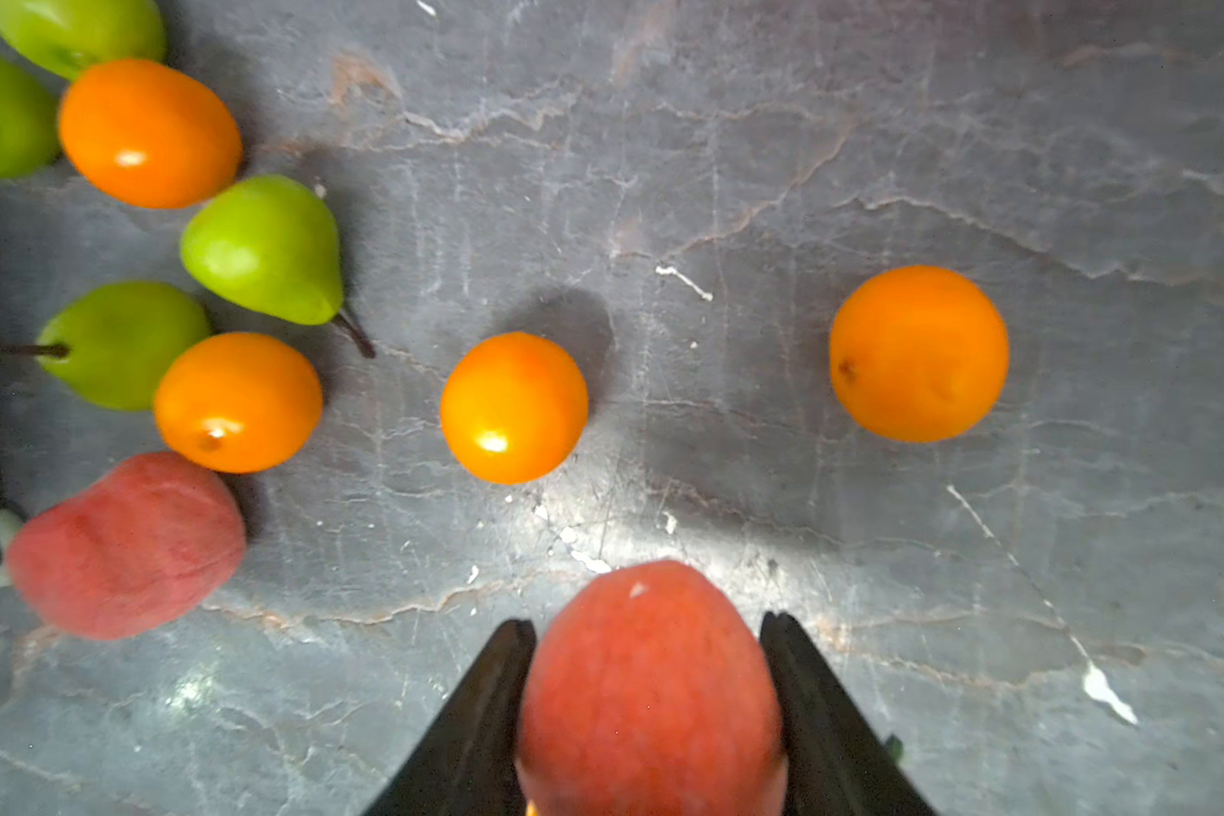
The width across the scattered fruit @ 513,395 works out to 3 centimeters.
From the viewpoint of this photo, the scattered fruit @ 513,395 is 11 centimeters away.
